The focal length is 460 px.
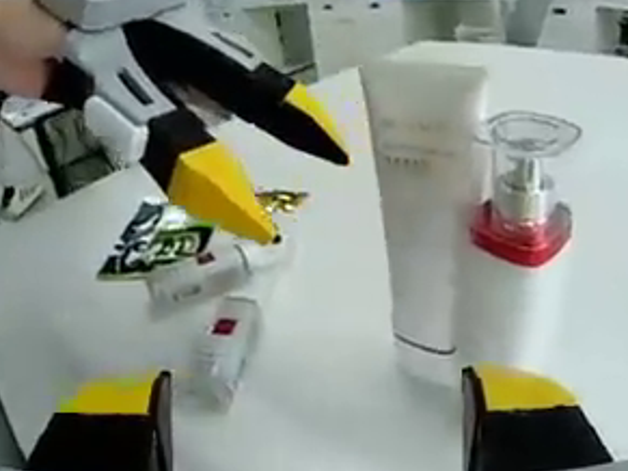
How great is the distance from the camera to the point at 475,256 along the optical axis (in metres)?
0.183

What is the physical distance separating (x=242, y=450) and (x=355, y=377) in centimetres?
8.4

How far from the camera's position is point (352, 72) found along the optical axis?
940 mm

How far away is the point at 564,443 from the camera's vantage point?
6.8 cm

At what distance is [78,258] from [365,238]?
30.6 centimetres

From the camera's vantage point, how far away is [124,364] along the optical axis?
0.315m

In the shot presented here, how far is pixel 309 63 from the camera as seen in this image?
3.943m

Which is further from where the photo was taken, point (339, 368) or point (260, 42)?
point (260, 42)

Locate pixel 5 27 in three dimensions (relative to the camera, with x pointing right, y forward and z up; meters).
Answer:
(-0.167, 0.185, 0.105)

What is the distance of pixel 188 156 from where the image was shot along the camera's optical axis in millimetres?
177

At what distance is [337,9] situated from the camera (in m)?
2.740

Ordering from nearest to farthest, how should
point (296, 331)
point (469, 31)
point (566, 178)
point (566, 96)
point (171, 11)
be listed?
point (171, 11)
point (296, 331)
point (566, 178)
point (566, 96)
point (469, 31)

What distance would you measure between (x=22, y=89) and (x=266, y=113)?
144mm

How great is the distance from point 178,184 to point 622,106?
686 mm

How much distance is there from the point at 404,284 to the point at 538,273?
83 mm

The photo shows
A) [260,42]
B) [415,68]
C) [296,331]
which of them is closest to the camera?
[415,68]

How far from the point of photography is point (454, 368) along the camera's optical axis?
0.832 ft

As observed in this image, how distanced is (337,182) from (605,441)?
1.262ft

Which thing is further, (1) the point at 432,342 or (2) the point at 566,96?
(2) the point at 566,96

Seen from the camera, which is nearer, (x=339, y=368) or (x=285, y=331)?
(x=339, y=368)

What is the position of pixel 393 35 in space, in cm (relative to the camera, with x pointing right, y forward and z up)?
(49.3, 257.7, 121.3)

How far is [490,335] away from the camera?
19.4 centimetres

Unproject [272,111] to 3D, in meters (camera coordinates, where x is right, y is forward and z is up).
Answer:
(-0.022, 0.232, 0.065)
